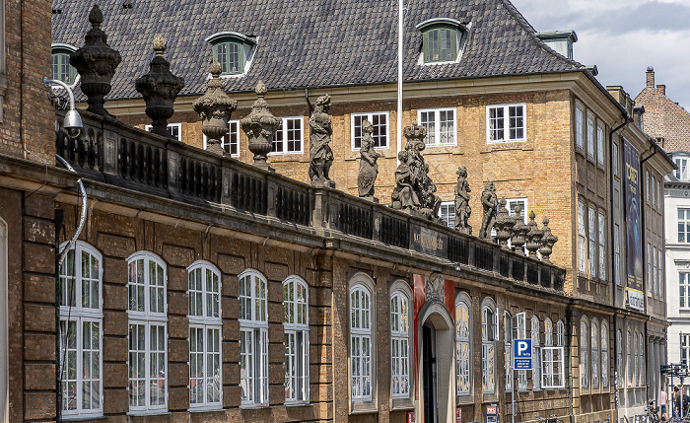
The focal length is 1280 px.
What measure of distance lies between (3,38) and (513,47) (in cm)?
3051

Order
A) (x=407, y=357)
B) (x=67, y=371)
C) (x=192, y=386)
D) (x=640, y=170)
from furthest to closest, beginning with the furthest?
(x=640, y=170) → (x=407, y=357) → (x=192, y=386) → (x=67, y=371)

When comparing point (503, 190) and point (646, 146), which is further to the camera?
point (646, 146)

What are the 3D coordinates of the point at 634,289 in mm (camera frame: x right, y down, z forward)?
(12255, 3299, 54312)

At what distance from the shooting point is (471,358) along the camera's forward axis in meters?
31.5

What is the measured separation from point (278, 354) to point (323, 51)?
24317 millimetres

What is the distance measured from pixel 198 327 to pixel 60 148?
4511mm

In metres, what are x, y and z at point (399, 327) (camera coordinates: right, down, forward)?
(1.14, 2.42, 26.62)

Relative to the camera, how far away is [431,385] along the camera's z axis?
30016 mm

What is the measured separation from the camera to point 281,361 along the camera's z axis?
2116cm

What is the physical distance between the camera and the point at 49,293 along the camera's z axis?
1430 centimetres

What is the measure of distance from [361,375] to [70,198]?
10.4 m

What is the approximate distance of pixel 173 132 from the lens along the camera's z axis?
44.0 metres

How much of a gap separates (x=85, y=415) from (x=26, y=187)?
3120mm

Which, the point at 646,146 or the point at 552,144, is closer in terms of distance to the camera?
the point at 552,144

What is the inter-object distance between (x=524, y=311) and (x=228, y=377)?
761 inches

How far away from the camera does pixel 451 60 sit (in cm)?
4306

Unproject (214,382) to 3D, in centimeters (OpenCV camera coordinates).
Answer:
(-194, 253, 1900)

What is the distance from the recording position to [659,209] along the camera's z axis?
63.5 meters

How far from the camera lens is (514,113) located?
42.7m

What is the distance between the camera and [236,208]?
64.3ft

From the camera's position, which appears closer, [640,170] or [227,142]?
[227,142]

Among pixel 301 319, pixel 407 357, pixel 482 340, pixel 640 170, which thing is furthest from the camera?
pixel 640 170
